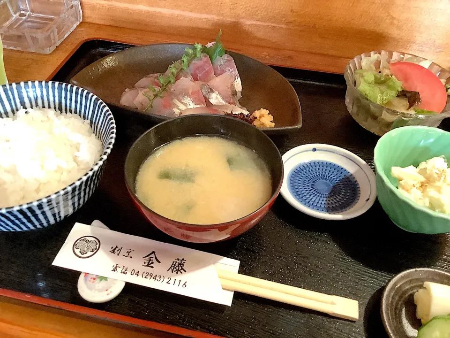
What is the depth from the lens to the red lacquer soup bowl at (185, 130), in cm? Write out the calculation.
Opposite edges: (124, 178), (282, 178)
True size parallel to the image plane: about 11.3 cm
Size in pixels = 282 - 124 = 158 px
Focal length: about 420 px
Distance = focal length * true size / size in pixels = 420 * 11.3 / 158 = 30.0 cm
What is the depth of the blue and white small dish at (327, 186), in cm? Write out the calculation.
Opposite edges: (280, 187), (376, 187)
True size parallel to the image plane: about 7.9 cm
Size in pixels = 376 - 280 = 96 px
Distance = focal length * true size / size in pixels = 420 * 7.9 / 96 = 34.6 cm
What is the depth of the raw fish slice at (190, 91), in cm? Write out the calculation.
Opposite edges: (182, 77), (191, 108)
True size parallel to the image plane: about 3.0 cm
Size in pixels = sqrt((191 - 182)^2 + (108 - 77)^2) = 32 px
Distance = focal length * true size / size in pixels = 420 * 3.0 / 32 = 39.4 cm
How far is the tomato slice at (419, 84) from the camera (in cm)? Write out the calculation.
Opposite edges: (402, 61), (440, 112)
True size parallel to the image plane: about 6.0 cm
Size in pixels = sqrt((440 - 402)^2 + (112 - 61)^2) = 64 px
Distance = focal length * true size / size in pixels = 420 * 6.0 / 64 = 39.4 cm
